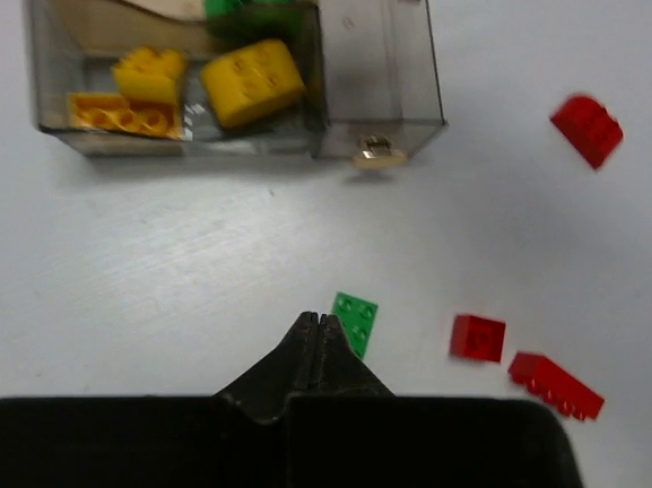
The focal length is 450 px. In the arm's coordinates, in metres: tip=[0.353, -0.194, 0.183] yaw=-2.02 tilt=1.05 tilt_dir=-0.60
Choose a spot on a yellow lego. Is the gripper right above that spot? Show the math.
Yellow lego: pixel (252, 81)
Spot straight below the gripper: (271, 333)
Gap right in the image ≈ -0.020 m
Gap up in the image ≈ 0.157 m
Image right, in the arm's axes = (cos(yaw), sin(yaw)) = (cos(-2.02), sin(-2.02)) = (-0.434, -0.901)
Image up, in the arm's axes = (-sin(yaw), cos(yaw)) = (0.901, -0.434)
Move = gap right · image right + gap up · image up = -0.020 · (-0.434, -0.901) + 0.157 · (0.901, -0.434) = (0.150, -0.050) m
New position = tip + move = (0.353, -0.194) + (0.150, -0.050) = (0.503, -0.244) m
Distance to move = √(0.150² + (-0.050)²) = 0.158 m
Lined up (within 0.02 m)? 0.158 ≥ 0.02, so no
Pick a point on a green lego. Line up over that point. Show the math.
Green lego: pixel (358, 313)
Spot straight below the gripper: (271, 333)
Gap right in the image ≈ 0.061 m
Gap up in the image ≈ 0.014 m
Image right, in the arm's axes = (cos(yaw), sin(yaw)) = (cos(-2.02), sin(-2.02)) = (-0.434, -0.901)
Image up, in the arm's axes = (-sin(yaw), cos(yaw)) = (0.901, -0.434)
Move = gap right · image right + gap up · image up = 0.061 · (-0.434, -0.901) + 0.014 · (0.901, -0.434) = (-0.014, -0.061) m
New position = tip + move = (0.353, -0.194) + (-0.014, -0.061) = (0.339, -0.255) m
Distance to move = √((-0.014)² + (-0.061)²) = 0.063 m
Lined up already (within 0.02 m)? 0.063 ≥ 0.02, so no
